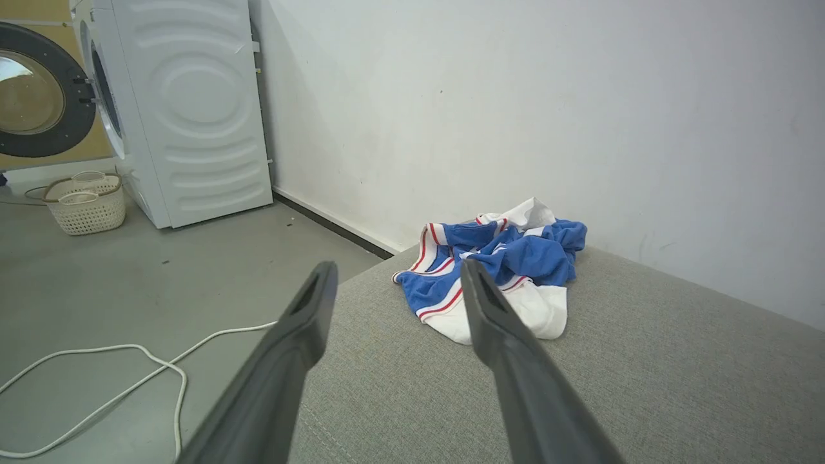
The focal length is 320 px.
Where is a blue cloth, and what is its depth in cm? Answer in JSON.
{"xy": [537, 255], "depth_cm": 39.2}
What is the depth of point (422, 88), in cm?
84.5
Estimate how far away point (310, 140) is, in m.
1.291
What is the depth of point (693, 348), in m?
0.307
